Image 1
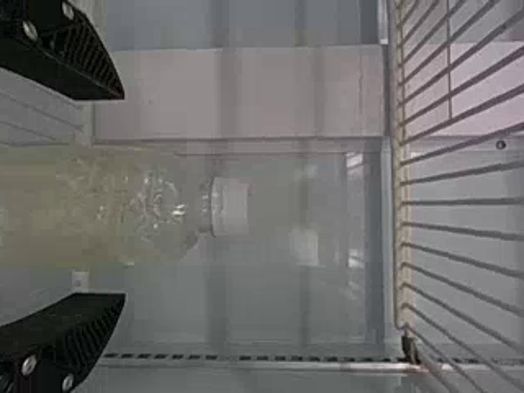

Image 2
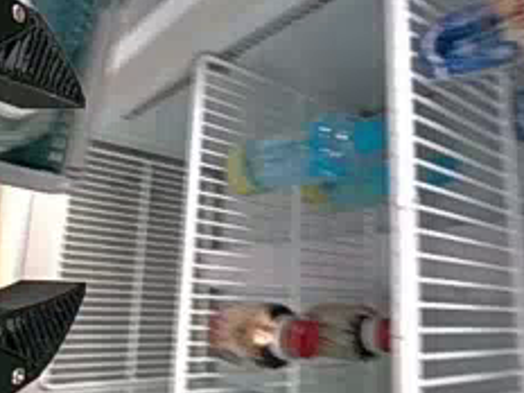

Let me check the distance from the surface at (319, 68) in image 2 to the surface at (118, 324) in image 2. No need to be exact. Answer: 26 in
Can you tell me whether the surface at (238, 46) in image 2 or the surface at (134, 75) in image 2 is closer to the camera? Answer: the surface at (238, 46) in image 2
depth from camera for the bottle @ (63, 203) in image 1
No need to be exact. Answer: 6 in
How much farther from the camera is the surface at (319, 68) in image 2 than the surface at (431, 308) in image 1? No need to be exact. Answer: 12 in
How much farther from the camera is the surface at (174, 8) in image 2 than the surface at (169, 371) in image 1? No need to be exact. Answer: 11 in
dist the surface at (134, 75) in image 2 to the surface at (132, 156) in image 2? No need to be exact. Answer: 16 in
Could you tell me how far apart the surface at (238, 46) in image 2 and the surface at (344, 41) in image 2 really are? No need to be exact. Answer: 5 in
